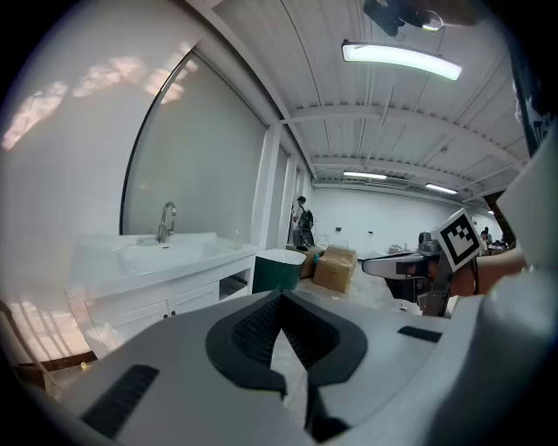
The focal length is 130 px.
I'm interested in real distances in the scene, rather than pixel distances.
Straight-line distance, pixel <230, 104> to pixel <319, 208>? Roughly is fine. 423 cm
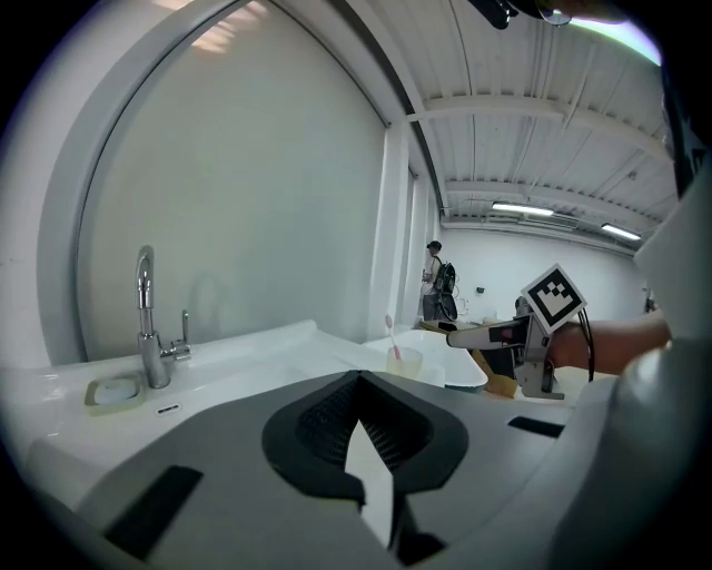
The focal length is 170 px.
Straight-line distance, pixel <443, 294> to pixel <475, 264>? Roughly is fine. 225 cm
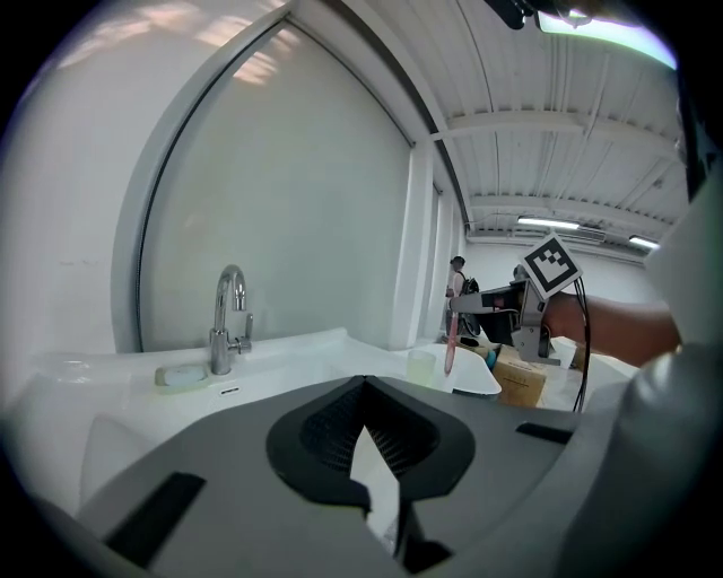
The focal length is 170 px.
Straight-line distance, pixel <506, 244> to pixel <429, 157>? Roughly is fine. 343 cm
